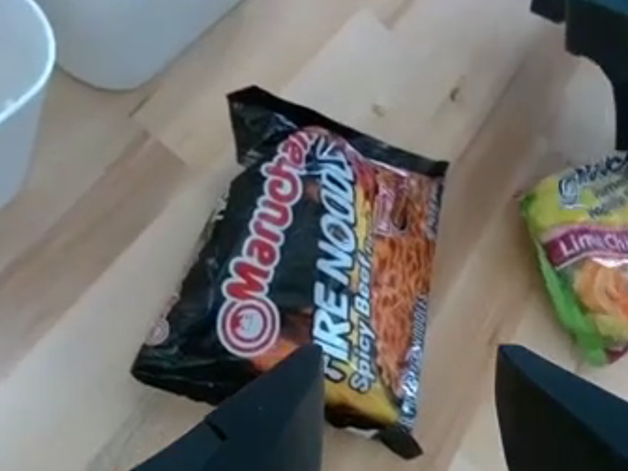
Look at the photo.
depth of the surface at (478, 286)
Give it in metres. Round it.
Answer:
The camera is 0.32 metres from the surface at (478, 286).
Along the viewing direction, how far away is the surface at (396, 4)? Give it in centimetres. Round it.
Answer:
Approximately 37 centimetres.
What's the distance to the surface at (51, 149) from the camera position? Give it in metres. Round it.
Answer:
Estimated at 0.26 metres.
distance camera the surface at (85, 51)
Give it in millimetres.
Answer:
Its depth is about 250 millimetres.
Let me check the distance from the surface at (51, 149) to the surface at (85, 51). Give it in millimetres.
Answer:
Just about 42 millimetres.
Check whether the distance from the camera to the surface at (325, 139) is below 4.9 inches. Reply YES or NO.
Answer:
NO
